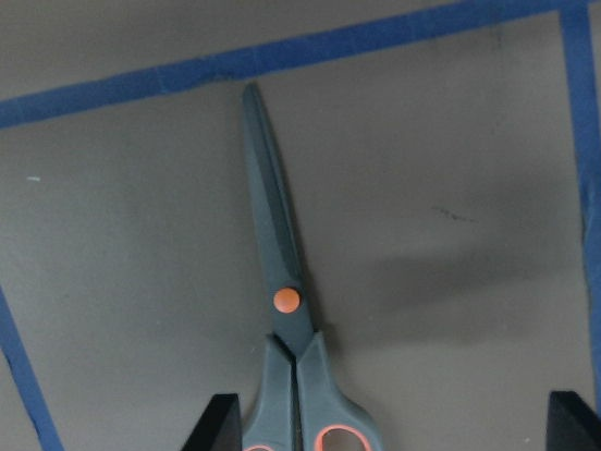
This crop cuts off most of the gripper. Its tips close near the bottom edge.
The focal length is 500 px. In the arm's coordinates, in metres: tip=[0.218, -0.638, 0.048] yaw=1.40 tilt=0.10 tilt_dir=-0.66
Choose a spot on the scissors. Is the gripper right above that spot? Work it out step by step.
Scissors: at (298, 384)
Going straight down, the gripper lands at: (387, 379)
Offset right in the image ~ -0.036 m
Offset up in the image ~ 0.002 m
Image right, in the arm's axes = (cos(yaw), sin(yaw)) = (cos(1.40), sin(1.40)) = (0.170, 0.985)
Image up, in the arm's axes = (-sin(yaw), cos(yaw)) = (-0.985, 0.170)
Move = offset right * image right + offset up * image up = -0.036 * (0.170, 0.985) + 0.002 * (-0.985, 0.170) = (-0.008, -0.035) m
Target = tip + move = (0.218, -0.638) + (-0.008, -0.035) = (0.210, -0.673) m
Length of the move = sqrt((-0.008)**2 + (-0.035)**2) = 0.036 m
Lined up (within 0.02 m)? 0.036 >= 0.02, so no
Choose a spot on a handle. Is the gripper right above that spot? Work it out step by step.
Handle: at (328, 411)
Going straight down, the gripper lands at: (387, 379)
Offset right in the image ~ -0.024 m
Offset up in the image ~ -0.009 m
Image right, in the arm's axes = (cos(yaw), sin(yaw)) = (cos(1.40), sin(1.40)) = (0.170, 0.985)
Image up, in the arm's axes = (-sin(yaw), cos(yaw)) = (-0.985, 0.170)
Move = offset right * image right + offset up * image up = -0.024 * (0.170, 0.985) + (-0.009) * (-0.985, 0.170) = (0.005, -0.025) m
Target = tip + move = (0.218, -0.638) + (0.005, -0.025) = (0.223, -0.663) m
Length of the move = sqrt(0.005**2 + (-0.025)**2) = 0.025 m
Lined up (within 0.02 m)? 0.025 >= 0.02, so no
